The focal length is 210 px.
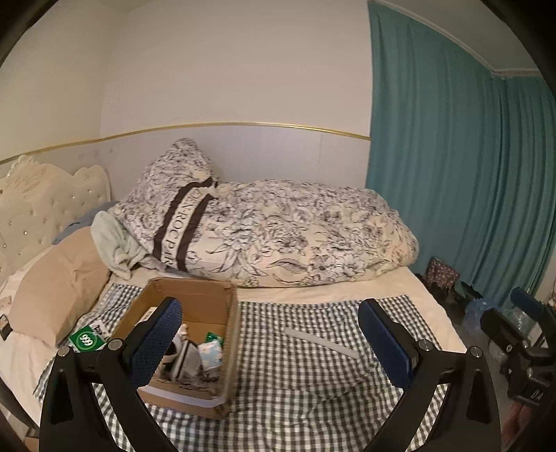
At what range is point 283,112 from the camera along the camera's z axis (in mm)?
1171

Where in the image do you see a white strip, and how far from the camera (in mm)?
(320,342), 506 mm

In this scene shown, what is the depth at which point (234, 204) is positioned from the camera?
84.5 centimetres

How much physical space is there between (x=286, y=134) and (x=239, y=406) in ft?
4.40

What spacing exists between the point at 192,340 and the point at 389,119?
162.1 cm

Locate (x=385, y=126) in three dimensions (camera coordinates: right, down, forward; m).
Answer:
(0.789, -0.764, 1.163)

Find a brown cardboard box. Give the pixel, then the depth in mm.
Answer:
(231,333), 376 mm

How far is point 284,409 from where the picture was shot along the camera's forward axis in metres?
0.33

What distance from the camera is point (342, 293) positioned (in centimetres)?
69.6

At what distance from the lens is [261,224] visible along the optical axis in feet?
2.45

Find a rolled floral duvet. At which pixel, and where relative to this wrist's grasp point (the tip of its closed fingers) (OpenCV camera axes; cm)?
(278,229), offset (3.0, -6.8, 61.5)

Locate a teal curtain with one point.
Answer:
(451,156)

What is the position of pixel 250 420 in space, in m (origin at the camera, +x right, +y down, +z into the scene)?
(-0.037, 0.353, 0.305)

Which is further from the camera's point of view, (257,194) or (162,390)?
(257,194)

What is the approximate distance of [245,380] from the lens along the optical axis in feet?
1.28

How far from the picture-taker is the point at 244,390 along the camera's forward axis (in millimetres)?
365

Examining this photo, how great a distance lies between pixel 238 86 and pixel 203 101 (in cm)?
25.2

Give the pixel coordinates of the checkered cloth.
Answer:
(312, 389)

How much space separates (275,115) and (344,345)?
1.27m

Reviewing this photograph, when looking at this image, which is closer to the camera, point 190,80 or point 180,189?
point 180,189

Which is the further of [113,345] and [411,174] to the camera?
[411,174]

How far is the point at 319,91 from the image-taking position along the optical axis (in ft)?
3.59

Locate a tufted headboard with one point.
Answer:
[41, 208]
